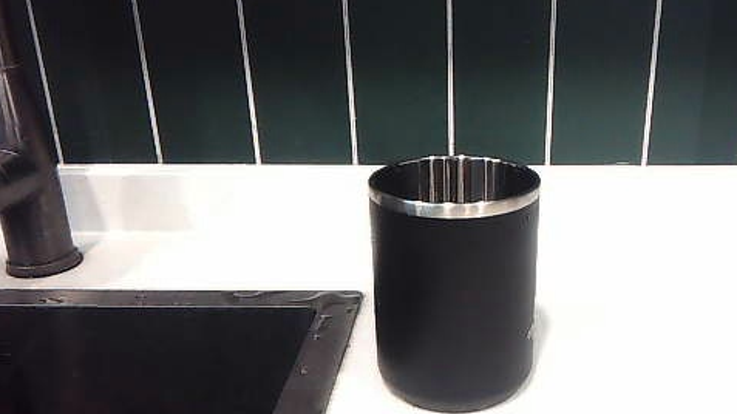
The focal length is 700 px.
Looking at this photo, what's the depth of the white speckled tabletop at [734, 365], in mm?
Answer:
390 millimeters.
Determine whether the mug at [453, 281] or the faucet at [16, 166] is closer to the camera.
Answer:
The mug.
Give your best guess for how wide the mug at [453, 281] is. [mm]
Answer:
80 millimeters.
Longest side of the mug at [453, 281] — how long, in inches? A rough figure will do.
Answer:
5 inches.
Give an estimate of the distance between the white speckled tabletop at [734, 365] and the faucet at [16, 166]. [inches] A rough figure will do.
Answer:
18 inches.
